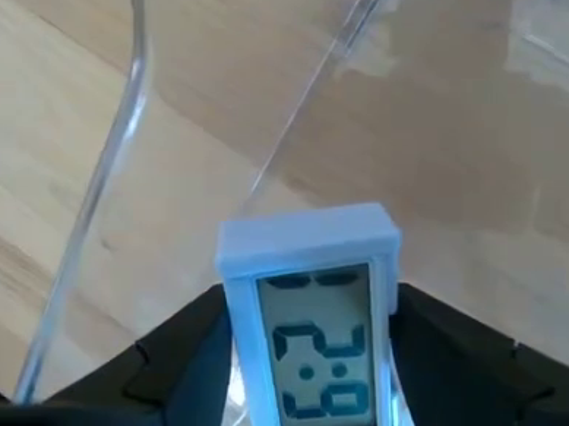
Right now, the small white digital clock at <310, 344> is 1.1 centimeters from the gripper tips.
